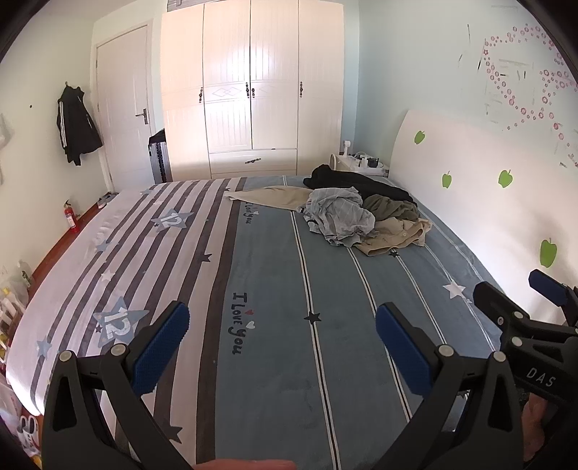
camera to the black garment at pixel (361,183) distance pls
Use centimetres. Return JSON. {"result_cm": 101.8}
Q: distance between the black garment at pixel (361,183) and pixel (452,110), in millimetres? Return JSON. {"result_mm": 741}
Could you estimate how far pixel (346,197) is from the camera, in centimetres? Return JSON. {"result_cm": 85.8}
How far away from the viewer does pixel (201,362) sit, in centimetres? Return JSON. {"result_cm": 43.3}
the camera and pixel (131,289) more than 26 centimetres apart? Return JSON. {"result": true}
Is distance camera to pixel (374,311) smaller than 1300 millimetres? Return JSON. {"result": true}
